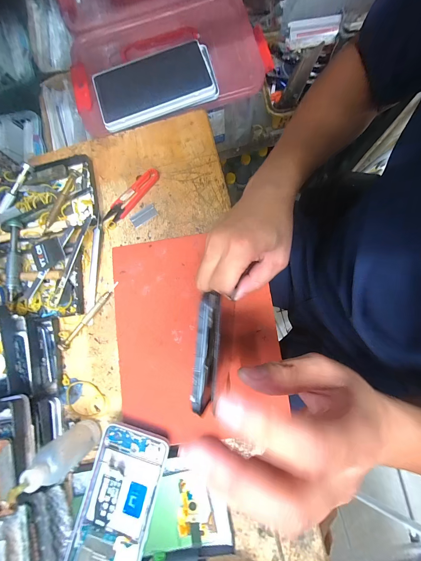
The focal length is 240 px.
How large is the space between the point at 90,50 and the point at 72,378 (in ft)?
1.745

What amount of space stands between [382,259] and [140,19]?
54.6 centimetres

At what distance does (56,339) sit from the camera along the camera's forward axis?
1.026 feet

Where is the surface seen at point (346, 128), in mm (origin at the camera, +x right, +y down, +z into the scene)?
(167, -185, 287)

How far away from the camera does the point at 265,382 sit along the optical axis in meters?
0.144

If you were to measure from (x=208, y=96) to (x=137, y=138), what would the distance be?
13.1 cm

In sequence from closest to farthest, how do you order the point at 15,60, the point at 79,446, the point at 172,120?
the point at 79,446 → the point at 172,120 → the point at 15,60

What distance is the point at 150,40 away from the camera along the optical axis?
399 mm

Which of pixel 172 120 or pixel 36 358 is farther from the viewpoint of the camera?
pixel 172 120

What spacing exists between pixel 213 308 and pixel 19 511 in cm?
28.2

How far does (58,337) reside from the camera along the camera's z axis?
0.312 metres

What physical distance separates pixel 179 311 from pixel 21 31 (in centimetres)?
66.1

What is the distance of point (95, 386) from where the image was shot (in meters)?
0.306

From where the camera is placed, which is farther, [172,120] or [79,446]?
[172,120]

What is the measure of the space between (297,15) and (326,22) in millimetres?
59

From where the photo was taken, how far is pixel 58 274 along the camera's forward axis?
12.36 inches

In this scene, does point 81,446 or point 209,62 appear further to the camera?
point 209,62

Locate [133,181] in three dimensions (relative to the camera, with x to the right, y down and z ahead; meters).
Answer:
(-0.111, -0.141, 0.338)

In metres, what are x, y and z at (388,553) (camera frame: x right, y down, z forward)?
(0.373, 0.574, 0.495)

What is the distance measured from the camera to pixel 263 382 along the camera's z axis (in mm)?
144

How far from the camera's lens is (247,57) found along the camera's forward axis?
38.4cm

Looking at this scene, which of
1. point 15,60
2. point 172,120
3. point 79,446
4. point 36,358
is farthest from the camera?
point 15,60

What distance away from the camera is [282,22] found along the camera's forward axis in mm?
473
